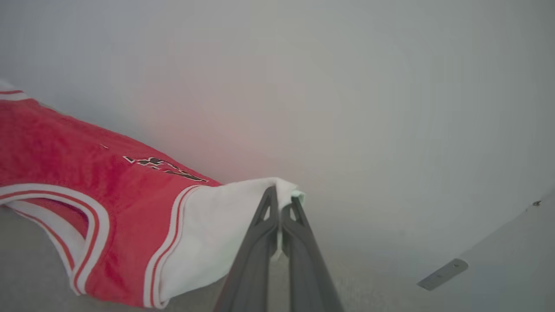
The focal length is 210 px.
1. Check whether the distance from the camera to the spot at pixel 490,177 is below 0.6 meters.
Yes.
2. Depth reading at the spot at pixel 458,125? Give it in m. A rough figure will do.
0.26 meters from the camera.
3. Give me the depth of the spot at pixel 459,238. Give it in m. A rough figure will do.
Close to 0.34 meters.
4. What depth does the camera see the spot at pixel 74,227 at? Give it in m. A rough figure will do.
That's 0.20 meters.
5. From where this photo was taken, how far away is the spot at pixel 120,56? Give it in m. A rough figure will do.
Somewhere near 0.34 meters.
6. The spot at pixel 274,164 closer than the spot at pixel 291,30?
No.
